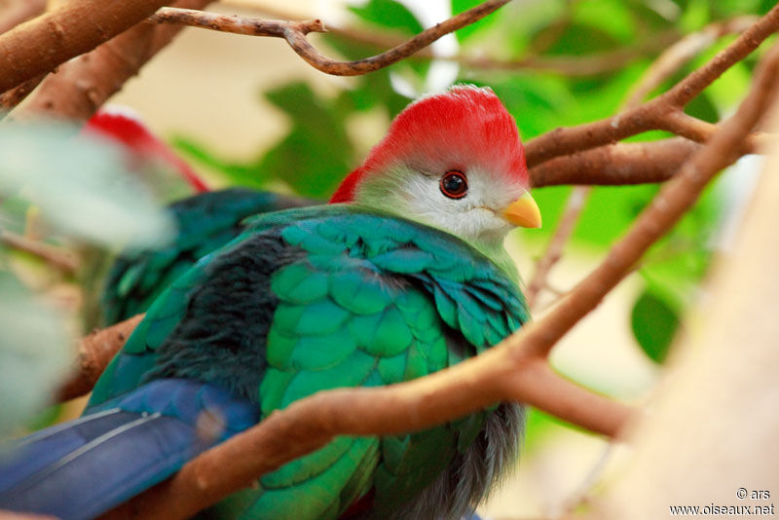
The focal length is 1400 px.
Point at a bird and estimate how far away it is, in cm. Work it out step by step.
Position in the image: (185, 213)
Endpoints: (121, 320), (187, 163)
Size in the image = sqrt((187 - 121)^2 + (320 - 163)^2) = 170 px
Physical size: about 7.1 cm
Depth = focal length * physical size / size in the image = 1400 * 7.1 / 170 = 58.5 cm
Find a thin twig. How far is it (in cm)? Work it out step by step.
Position in the image: (633, 101)
Endpoints: (525, 294), (741, 17)
Size in the image = sqrt((741 - 525)^2 + (294 - 17)^2) = 351 px
Physical size: about 13.6 cm
Depth = focal length * physical size / size in the image = 1400 * 13.6 / 351 = 54.2 cm
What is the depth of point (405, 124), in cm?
48.1
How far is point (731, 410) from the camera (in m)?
0.269
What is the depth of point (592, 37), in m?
0.585
